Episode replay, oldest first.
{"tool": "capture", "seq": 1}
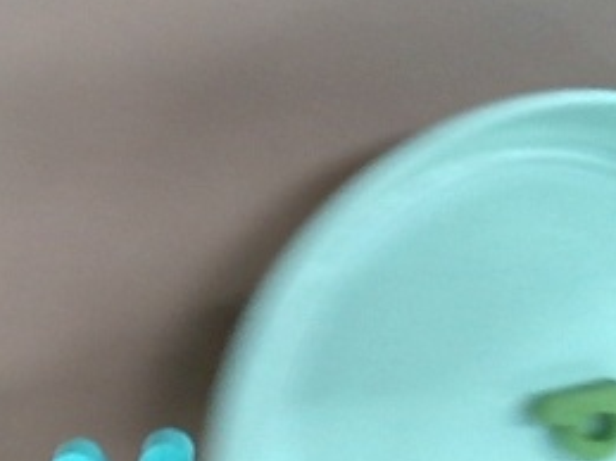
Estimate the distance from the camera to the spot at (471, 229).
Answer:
About 266 mm
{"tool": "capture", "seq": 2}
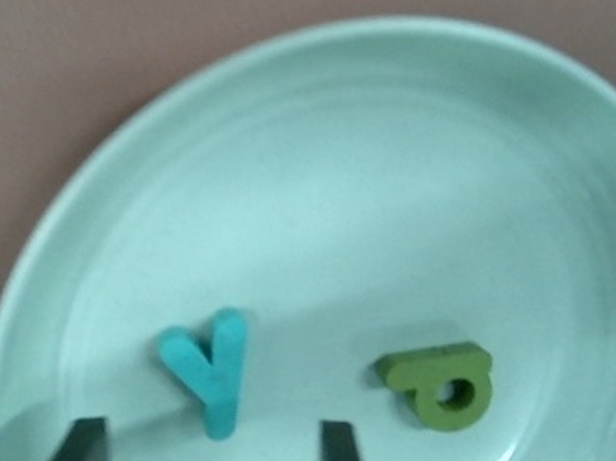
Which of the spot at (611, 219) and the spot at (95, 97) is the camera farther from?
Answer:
The spot at (611, 219)
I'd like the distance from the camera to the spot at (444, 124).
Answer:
About 188 mm
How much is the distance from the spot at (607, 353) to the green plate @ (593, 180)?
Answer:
About 55 mm
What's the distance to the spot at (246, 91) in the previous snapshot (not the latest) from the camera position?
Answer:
About 245 mm
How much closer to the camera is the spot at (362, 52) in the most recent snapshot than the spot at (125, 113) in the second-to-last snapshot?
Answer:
67 mm
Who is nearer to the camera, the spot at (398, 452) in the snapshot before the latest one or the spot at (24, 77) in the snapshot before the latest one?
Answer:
The spot at (24, 77) in the snapshot before the latest one
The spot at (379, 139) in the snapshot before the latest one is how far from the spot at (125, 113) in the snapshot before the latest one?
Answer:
About 71 mm
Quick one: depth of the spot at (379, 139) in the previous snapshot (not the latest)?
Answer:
About 259 mm
